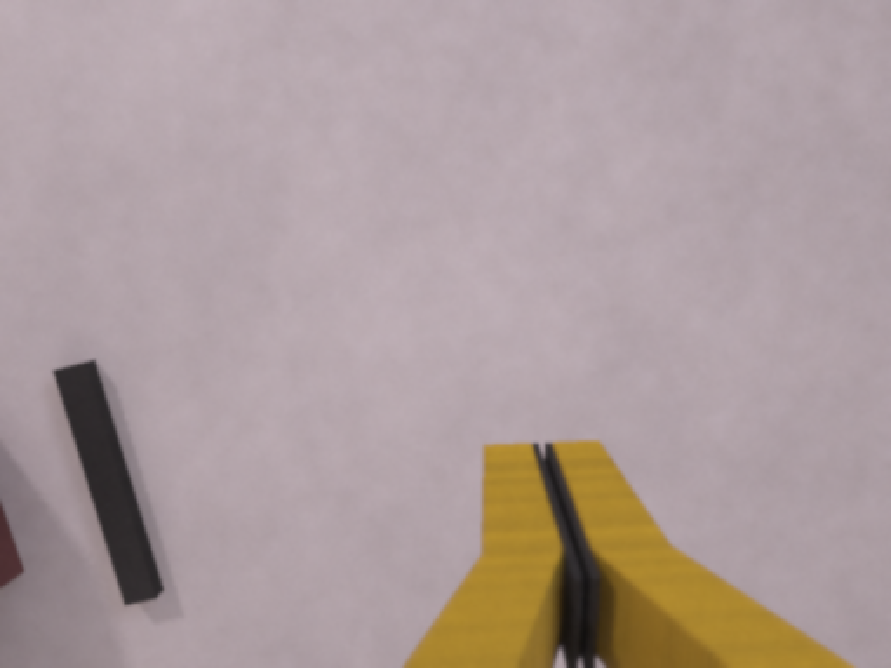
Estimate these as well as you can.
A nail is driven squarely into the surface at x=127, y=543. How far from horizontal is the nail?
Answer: 89 deg
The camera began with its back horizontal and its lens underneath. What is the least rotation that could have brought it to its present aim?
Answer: 7 deg
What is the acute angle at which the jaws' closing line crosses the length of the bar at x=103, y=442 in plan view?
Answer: 78 deg
